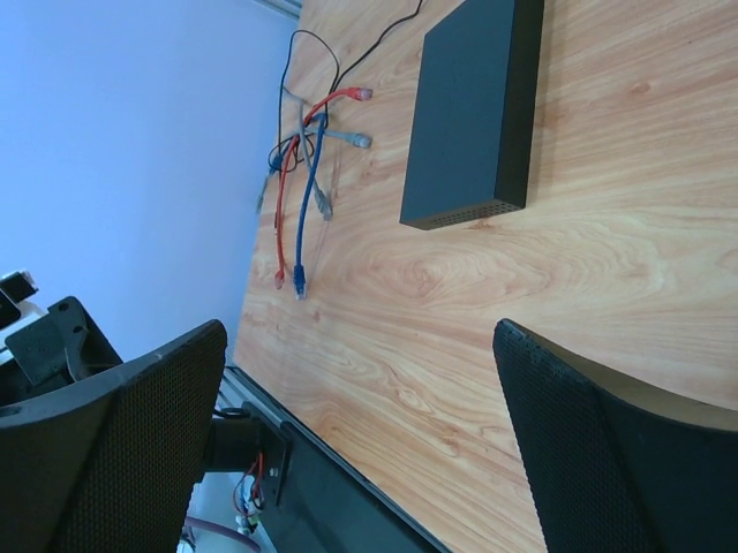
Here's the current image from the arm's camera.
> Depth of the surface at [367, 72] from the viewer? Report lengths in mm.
507 mm
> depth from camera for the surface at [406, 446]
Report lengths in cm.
31.8 cm
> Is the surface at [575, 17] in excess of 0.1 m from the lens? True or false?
true
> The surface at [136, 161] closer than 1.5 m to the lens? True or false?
true
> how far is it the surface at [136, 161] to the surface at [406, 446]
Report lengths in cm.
69.4 cm
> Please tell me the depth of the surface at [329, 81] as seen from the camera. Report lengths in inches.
24.5 in
